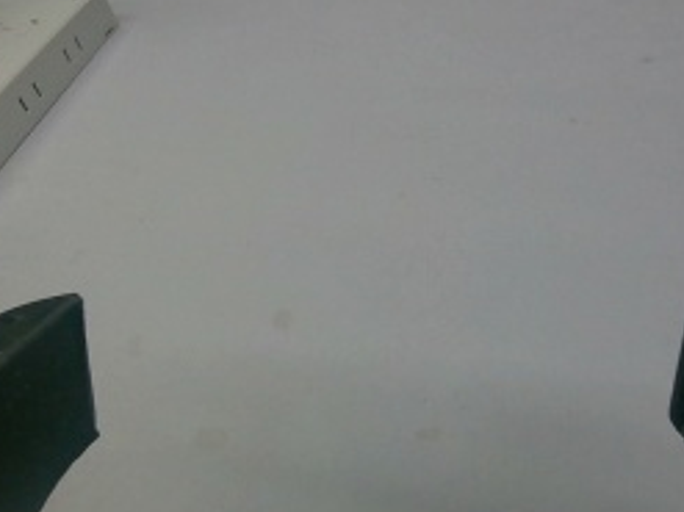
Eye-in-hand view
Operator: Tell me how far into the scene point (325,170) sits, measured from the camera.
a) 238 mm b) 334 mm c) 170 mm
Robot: a
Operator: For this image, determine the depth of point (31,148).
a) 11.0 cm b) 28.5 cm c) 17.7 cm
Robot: b
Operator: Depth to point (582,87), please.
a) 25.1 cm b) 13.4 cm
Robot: a
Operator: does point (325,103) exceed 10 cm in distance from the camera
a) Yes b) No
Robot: a
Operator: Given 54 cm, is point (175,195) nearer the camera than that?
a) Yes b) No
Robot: a
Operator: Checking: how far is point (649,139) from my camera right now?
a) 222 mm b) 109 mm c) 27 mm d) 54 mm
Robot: a
